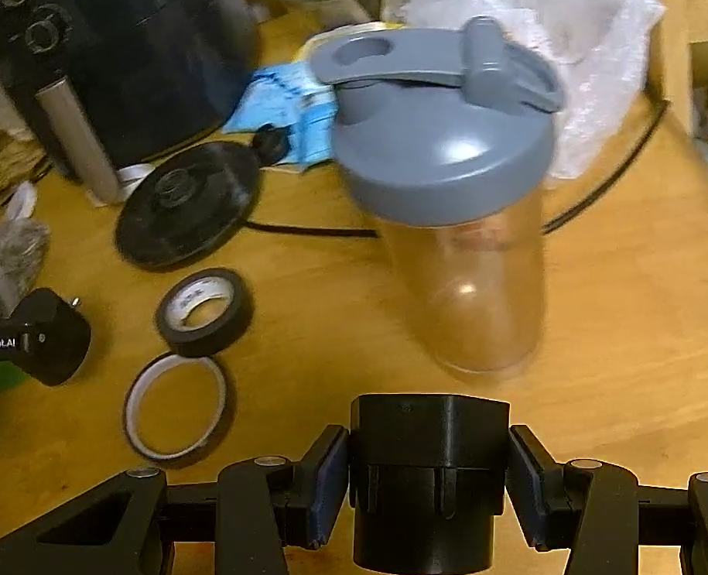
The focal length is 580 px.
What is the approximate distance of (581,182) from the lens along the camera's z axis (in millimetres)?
392

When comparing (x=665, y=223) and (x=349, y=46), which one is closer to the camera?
(x=349, y=46)

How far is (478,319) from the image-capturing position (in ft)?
0.913

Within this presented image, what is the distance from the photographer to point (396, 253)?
25.5cm

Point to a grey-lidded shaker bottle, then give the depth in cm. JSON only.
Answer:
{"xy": [449, 194], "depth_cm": 19.8}

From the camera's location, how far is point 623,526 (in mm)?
69

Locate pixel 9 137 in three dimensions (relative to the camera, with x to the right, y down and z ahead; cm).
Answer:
(-46.9, -19.9, 65.9)

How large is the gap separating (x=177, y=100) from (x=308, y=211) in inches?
7.80

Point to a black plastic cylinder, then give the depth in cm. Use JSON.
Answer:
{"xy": [430, 480], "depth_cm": 11.4}

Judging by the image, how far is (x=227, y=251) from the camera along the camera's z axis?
454 mm

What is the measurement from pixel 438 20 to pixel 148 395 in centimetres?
33.2

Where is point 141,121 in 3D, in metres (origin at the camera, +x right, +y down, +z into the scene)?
(-0.214, -0.161, 0.529)

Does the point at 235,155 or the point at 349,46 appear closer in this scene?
the point at 349,46

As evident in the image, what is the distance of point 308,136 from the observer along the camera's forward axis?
46.7cm

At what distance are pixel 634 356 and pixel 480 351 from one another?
3.87 inches

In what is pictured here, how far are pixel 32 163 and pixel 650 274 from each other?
0.692 m

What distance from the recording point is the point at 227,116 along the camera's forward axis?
56.4 cm

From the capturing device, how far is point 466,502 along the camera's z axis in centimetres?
11.5
